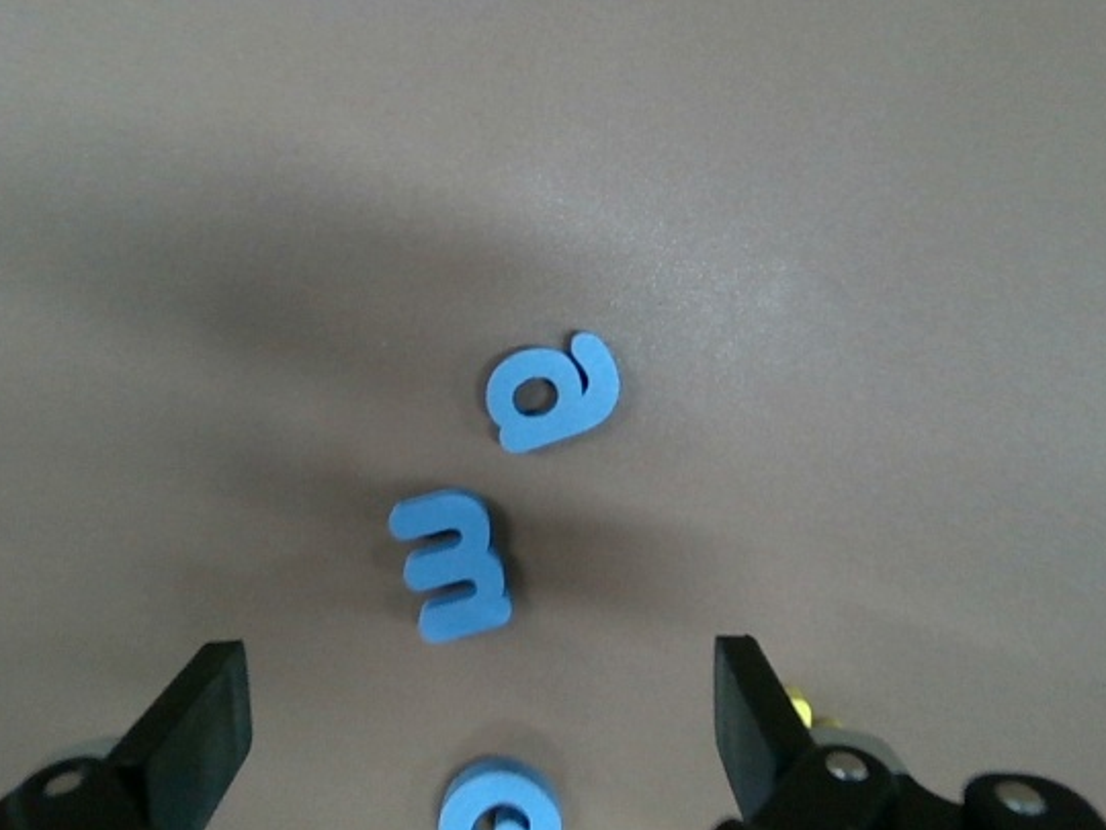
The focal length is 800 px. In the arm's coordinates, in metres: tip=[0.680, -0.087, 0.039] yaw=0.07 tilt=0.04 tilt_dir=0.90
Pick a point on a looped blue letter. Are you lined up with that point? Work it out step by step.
Looped blue letter: at (582, 374)
Spot straight below the gripper: (487, 585)
Gap right in the picture ≈ 0.025 m
Gap up in the picture ≈ 0.052 m
Picture right, in the arm's axes = (cos(yaw), sin(yaw)) = (cos(0.07), sin(0.07)) = (0.998, 0.070)
Picture up, in the arm's axes = (-sin(yaw), cos(yaw)) = (-0.070, 0.998)
Move = gap right · picture right + gap up · picture up = 0.025 · (0.998, 0.070) + 0.052 · (-0.070, 0.998) = (0.021, 0.054) m
Target = tip + move = (0.680, -0.087) + (0.021, 0.054) = (0.701, -0.033) m
Length of the move = √(0.021² + 0.054²) = 0.058 m
Lined up (within 0.02 m)? 0.058 ≥ 0.02, so no
